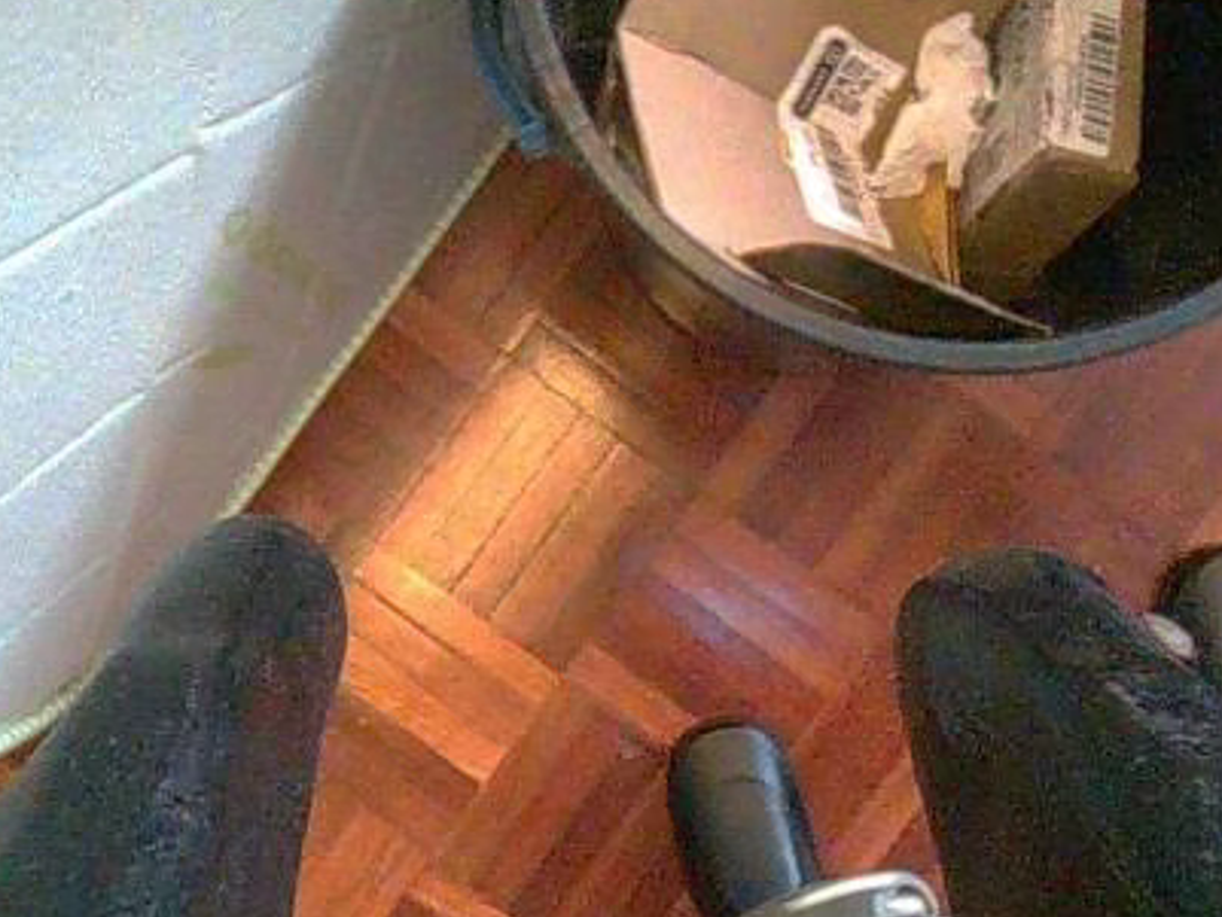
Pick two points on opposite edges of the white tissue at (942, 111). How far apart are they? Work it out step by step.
Real size ≈ 7.3 cm
Opposite edges: (912, 197), (974, 25)
Size in the image = √((974 - 912)² + (197 - 25)²) = 183 px
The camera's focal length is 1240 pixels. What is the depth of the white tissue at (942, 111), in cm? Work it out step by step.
Distance from the camera = focal length × real size / size in the image = 1240 × 7.3 / 183 = 49.5 cm
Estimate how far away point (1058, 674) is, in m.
0.08
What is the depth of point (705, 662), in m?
0.68
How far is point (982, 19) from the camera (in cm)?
51.2
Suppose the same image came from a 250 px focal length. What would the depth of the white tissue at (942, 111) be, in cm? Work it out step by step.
Distance from the camera = focal length × real size / size in the image = 250 × 7.3 / 183 = 10.0 cm
